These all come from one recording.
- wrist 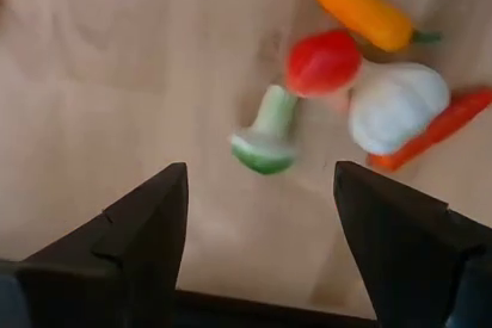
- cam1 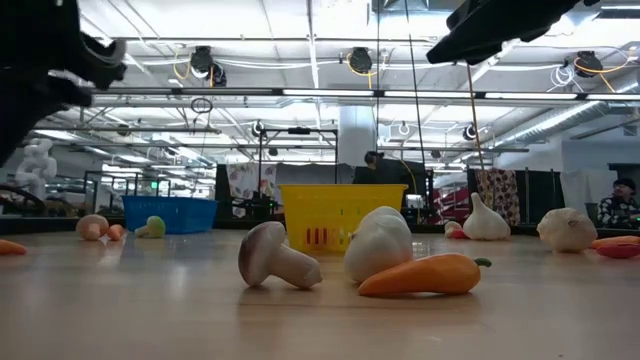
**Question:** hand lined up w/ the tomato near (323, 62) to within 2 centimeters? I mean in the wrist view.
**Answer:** No

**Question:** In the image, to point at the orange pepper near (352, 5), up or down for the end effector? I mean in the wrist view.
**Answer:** Shift up, then it points at the orange pepper near (352, 5).

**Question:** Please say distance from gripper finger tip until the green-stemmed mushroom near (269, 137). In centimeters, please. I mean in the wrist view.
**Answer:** That's about 4.6 centimeters.

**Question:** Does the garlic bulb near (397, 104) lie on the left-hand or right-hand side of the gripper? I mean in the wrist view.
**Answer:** My answer: right.

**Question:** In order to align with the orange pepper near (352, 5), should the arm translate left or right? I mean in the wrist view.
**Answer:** I'm going with right.

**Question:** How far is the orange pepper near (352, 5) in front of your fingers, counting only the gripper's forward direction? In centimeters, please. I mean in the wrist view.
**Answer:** Estimated 4.1 centimeters.

